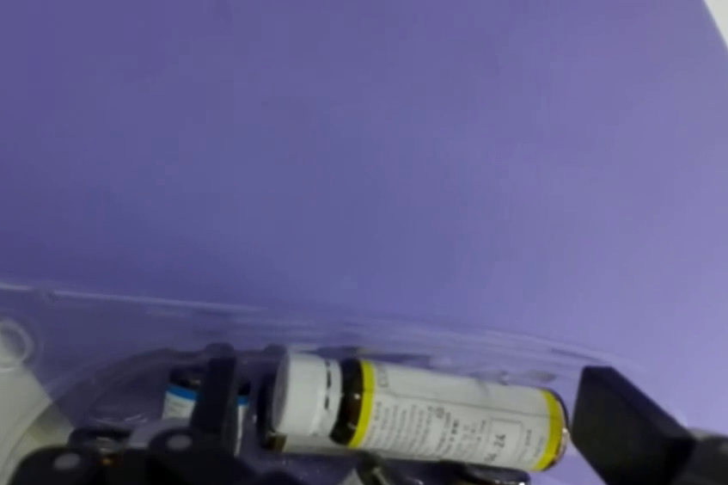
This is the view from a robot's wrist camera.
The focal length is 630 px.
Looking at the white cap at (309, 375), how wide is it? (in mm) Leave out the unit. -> 17
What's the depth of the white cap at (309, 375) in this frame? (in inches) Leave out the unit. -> 6.4
